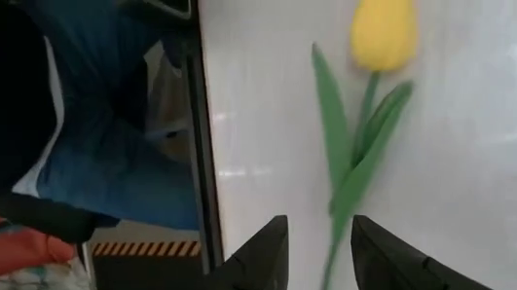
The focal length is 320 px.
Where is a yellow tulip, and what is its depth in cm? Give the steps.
Position in the image: (383, 37)
Endpoints: (350, 35), (417, 35)
Size in the image = 417 - 350 = 67 px
Physical size ~ 3.4 cm
Distance = focal length * physical size / size in the image = 320 * 3.4 / 67 = 16.2 cm
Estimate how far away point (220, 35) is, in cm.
23.4
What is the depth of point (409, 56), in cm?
16.6
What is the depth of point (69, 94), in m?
0.562
